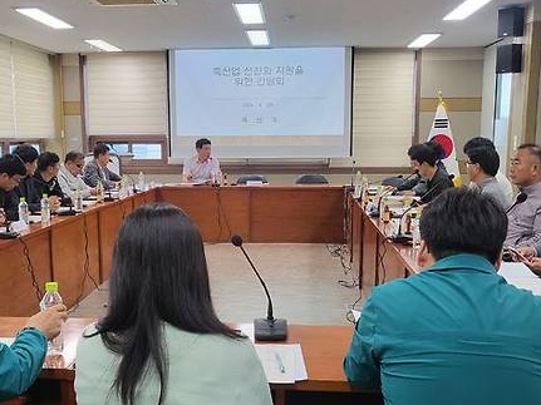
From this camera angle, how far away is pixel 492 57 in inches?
349

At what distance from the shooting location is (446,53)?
30.2 ft

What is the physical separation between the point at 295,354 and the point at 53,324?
0.72 metres

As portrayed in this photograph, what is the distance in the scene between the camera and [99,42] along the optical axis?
8.11 metres

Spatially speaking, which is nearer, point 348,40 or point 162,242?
point 162,242

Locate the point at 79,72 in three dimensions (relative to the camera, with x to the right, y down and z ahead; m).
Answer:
(-3.06, -2.09, 9.37)

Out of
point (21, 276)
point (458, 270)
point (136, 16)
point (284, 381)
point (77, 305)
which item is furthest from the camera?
point (136, 16)

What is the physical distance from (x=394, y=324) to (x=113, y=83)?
29.0 feet

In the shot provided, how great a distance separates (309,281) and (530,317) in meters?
4.43

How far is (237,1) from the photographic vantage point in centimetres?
593

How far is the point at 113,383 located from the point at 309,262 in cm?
536

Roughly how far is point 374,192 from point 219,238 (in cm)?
221

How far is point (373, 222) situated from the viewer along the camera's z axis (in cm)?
475

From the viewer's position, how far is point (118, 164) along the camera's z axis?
8330 millimetres

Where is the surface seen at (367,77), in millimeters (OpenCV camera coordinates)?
(1461, -1903, 9200)

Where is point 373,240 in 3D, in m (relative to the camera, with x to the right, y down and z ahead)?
(0.82, 0.31, 4.79)

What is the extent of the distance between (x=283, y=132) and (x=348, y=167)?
1160 mm

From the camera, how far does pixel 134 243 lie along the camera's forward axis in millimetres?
1205

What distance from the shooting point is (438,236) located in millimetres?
1376

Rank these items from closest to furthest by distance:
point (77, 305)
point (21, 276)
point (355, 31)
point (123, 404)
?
point (123, 404), point (21, 276), point (77, 305), point (355, 31)

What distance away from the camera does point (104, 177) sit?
733 centimetres

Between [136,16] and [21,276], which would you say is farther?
[136,16]

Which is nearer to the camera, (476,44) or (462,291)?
(462,291)
